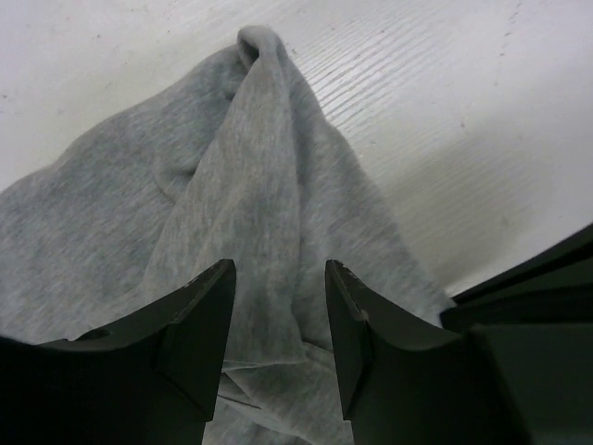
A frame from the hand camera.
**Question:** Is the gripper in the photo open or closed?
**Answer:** It is open.

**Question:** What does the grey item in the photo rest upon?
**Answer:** The grey item rests on a pale, whitish surface.

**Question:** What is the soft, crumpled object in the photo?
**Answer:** It is a piece of grey fabric, possibly a garment or a towel.

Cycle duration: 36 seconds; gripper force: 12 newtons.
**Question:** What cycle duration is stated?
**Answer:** The stated cycle duration is 36 seconds.

**Question:** What's the straight-line gap from fingertip to the clothes near (250,167)?
**Answer:** Roughly 47 millimetres.

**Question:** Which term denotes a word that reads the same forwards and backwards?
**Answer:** A palindrome.

